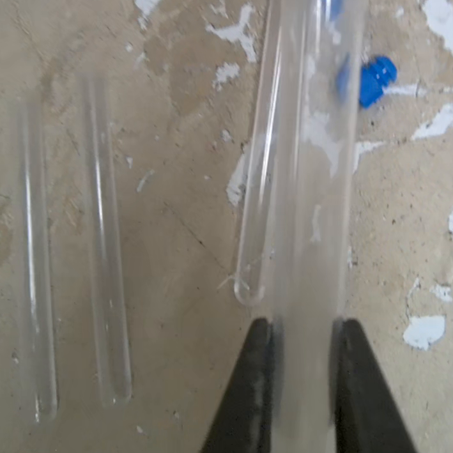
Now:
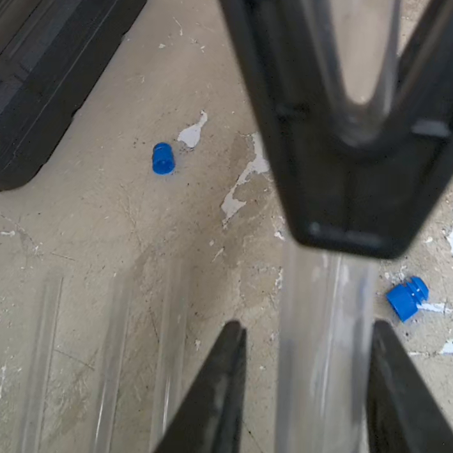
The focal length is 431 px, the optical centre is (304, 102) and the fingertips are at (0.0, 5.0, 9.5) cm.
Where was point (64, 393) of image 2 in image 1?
out of view
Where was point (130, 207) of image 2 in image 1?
[20, 16]
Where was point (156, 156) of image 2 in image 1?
out of view
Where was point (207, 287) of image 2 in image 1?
[131, 99]
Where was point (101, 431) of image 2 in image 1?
[36, 258]
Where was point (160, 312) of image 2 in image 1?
[79, 133]
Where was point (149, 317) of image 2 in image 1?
[68, 139]
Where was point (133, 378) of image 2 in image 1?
[63, 204]
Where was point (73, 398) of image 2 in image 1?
[0, 231]
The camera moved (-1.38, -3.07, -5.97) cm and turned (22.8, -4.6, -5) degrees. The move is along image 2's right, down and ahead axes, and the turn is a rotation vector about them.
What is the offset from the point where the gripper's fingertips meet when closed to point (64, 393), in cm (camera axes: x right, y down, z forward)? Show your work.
Match in image 1: out of view, so can't triangulate
Depth ≈ 26.9 cm
Right of the camera ≈ -15.0 cm
Down from the camera ≈ 17.0 cm
Offset = (right, down, depth) - fingertips = (-15.0, 17.0, 26.9) - (0.0, 5.0, 9.5) = (-15.0, 12.0, 17.4) cm
Between the fingers? no
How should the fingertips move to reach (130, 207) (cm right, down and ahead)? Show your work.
Match in image 1: (20, 16)
Lens distortion: small
Without the rotation = (20, 16) rotated by (-22.8, 4.6, 5) degrees = (70, 168)
Parallax in x = 70 - 130 = -60 px
Pixels from centre = 70 - 304 = -234 px
Depth = (focal length × move right - pixels from centre × move ahead) / parallax = (431 × (-1.38) - (-234) × (-5.97)) / (-60) = (-594.78 - 1396.98) / (-60) = -1991.76 / (-60) = 33.2 cm
Right of the camera ≈ -13.5 cm
Down from the camera ≈ 7.6 cm
Offset = (right, down, depth) - fingertips = (-13.5, 7.6, 33.2) - (0.0, 5.0, 9.5) = (-13.5, 2.6, 23.7) cm
Between the fingers? no
